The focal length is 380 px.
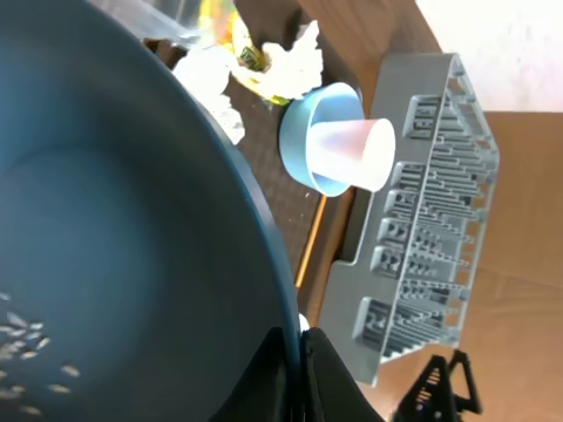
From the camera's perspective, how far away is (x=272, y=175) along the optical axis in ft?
1.34

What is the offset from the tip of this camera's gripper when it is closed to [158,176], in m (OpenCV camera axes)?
(-0.041, -0.045, 0.030)

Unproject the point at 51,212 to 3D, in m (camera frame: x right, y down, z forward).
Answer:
(-0.086, 0.001, 0.143)

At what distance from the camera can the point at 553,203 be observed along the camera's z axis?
859mm

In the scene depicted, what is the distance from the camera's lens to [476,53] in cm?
72.2

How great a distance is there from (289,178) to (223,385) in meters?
0.33

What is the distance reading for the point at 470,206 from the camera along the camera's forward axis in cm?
85.4

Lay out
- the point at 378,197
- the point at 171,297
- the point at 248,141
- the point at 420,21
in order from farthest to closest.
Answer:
the point at 420,21, the point at 378,197, the point at 248,141, the point at 171,297

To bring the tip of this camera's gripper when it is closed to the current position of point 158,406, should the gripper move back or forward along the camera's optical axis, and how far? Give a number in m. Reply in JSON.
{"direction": "forward", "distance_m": 0.035}

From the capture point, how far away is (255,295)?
4.30 inches

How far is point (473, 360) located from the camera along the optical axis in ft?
3.01

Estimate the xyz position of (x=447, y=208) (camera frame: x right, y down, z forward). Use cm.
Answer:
(34.6, -0.6, 78.3)

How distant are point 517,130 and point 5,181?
3.456 ft

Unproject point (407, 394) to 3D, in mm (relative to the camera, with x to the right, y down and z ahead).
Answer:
(152, 222, 453)

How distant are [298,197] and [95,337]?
0.33 m

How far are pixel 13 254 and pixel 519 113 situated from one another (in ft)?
3.51

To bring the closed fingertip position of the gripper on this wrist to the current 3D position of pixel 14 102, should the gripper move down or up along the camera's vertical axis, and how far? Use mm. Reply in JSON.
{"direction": "up", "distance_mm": 69}

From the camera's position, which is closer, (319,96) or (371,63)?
(319,96)

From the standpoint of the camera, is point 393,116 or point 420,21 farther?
point 420,21

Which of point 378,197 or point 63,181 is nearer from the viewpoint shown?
point 63,181

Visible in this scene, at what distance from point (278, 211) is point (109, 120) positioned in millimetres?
309

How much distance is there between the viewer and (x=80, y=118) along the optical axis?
0.12m

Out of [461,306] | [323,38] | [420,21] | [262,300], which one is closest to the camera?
[262,300]

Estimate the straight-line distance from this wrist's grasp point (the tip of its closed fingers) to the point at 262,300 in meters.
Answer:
0.02

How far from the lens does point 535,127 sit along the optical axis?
2.940 feet

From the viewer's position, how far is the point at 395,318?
0.68m

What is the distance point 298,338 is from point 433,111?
494 millimetres
